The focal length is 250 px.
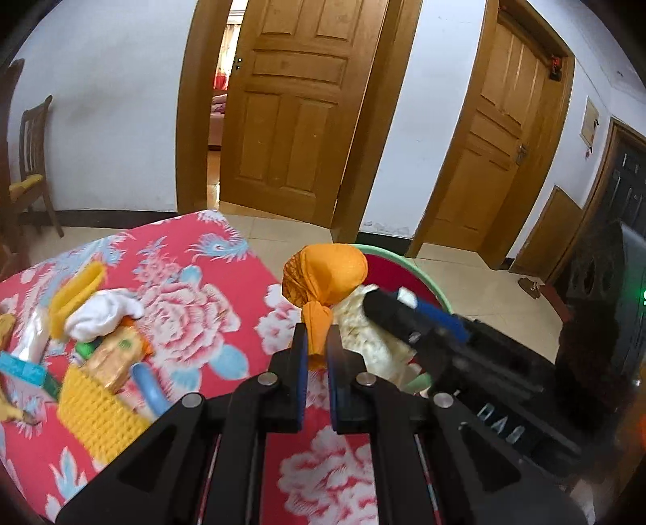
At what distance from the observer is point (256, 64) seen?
1.02 meters

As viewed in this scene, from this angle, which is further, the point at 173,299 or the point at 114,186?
the point at 114,186

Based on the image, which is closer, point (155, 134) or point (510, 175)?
point (155, 134)

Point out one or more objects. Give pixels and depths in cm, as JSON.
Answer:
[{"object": "red floral tablecloth", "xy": [194, 299], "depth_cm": 24.4}, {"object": "knotted orange plastic bag", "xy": [325, 277], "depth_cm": 12.2}]

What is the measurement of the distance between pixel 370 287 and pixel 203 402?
11.1 centimetres

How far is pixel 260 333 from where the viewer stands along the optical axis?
232 millimetres

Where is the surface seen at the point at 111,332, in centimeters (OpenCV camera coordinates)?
(-18.7, 5.9, 15.8)

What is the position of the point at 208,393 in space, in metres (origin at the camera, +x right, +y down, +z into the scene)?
(-0.092, 0.104, 0.170)

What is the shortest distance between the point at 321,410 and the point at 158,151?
1.27 m

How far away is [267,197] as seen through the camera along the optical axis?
4.937 feet

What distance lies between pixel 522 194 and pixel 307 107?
1.61m

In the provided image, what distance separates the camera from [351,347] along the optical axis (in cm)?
13.6

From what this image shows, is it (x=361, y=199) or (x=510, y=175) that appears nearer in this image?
(x=361, y=199)

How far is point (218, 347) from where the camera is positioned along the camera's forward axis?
0.682 ft

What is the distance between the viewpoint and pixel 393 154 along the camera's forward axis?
1079 millimetres

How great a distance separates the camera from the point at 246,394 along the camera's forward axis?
7.1cm

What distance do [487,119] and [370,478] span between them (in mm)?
1819

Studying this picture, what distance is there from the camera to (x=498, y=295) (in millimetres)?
1395
